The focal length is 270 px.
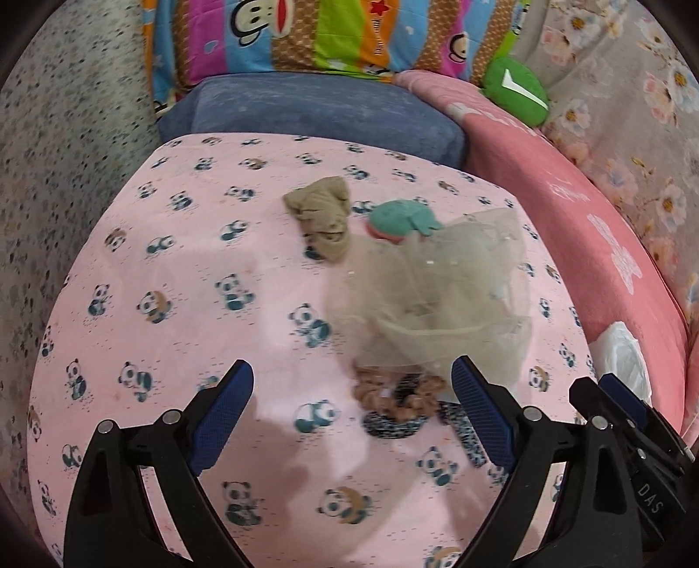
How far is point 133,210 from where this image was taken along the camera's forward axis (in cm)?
24.1

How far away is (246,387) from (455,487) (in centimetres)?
18.2

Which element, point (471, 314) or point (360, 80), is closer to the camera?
point (471, 314)

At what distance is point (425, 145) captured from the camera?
24.86 inches

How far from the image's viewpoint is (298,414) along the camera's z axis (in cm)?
17.3

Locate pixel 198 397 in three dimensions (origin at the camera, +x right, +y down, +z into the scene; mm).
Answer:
(-55, 41, 80)

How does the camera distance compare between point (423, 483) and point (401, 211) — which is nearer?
point (423, 483)

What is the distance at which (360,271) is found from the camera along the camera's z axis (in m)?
0.253

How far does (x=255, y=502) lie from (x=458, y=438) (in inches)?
6.43

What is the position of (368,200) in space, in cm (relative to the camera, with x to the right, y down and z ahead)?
(2.1, -10.1, 31.6)

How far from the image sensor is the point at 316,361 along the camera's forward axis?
19.8cm

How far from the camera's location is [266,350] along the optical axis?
7.65 inches

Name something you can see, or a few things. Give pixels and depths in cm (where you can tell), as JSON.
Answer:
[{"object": "panda-print pink table", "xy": [183, 271], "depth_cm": 21.4}, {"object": "sheer beige mesh bag", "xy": [441, 297]}]

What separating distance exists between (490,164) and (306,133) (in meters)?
0.481

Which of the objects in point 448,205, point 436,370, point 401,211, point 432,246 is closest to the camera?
point 436,370

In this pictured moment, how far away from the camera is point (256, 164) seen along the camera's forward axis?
324 millimetres

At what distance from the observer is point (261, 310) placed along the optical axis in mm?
211

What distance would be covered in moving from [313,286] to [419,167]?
0.292 m
